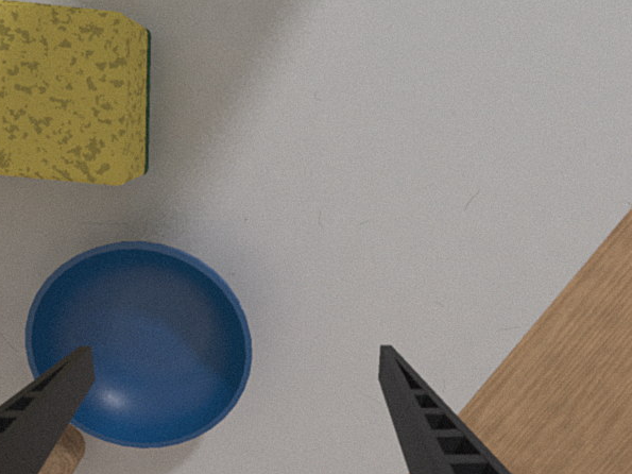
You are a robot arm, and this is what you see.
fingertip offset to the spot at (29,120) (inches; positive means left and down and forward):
[+3.5, -2.1, +3.9]
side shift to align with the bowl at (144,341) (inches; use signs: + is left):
+2.4
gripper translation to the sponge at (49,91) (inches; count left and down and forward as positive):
[+3.2, -2.6, +3.9]
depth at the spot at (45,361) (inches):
9.6
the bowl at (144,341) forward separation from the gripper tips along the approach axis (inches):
5.3
